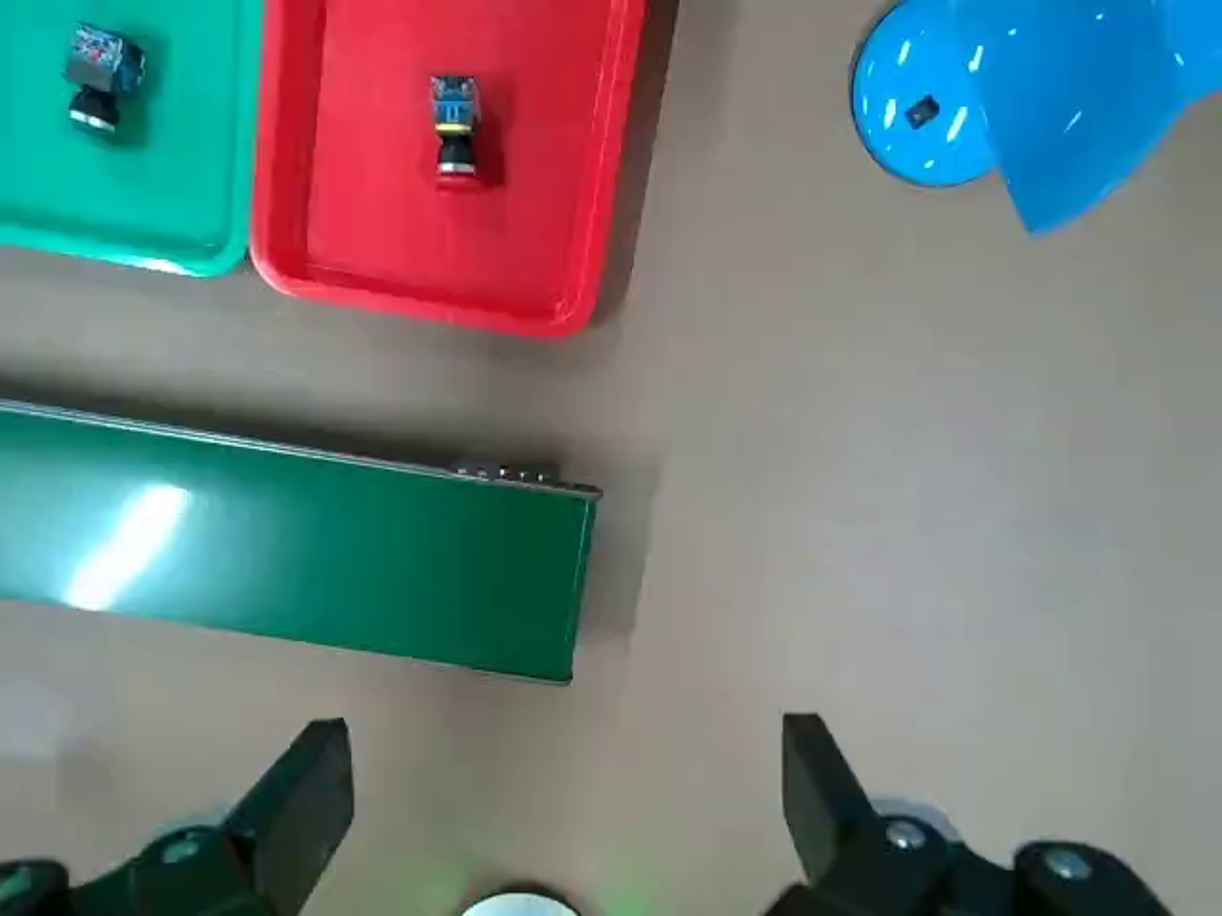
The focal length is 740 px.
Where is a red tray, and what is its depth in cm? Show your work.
Pixel: (358, 228)
Edges: (260, 146), (618, 169)
Size in the image = √((618 - 260)² + (169 - 146)²) = 359 px
Physical size ≈ 26.1 cm
Distance = focal length × physical size / size in the image = 740 × 26.1 / 359 = 53.8 cm
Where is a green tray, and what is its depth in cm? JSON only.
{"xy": [155, 199], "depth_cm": 56.8}
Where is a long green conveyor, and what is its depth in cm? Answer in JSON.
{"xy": [134, 520], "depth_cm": 55.4}
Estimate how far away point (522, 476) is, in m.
0.56
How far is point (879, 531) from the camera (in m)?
0.63
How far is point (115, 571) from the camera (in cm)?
56.2
